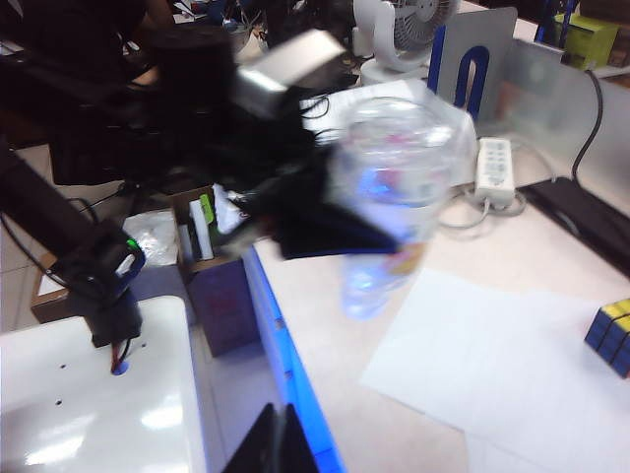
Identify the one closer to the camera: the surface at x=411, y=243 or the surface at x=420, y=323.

surface at x=411, y=243

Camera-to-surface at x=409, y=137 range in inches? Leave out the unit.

8.9

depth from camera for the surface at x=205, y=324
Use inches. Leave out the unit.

53.1

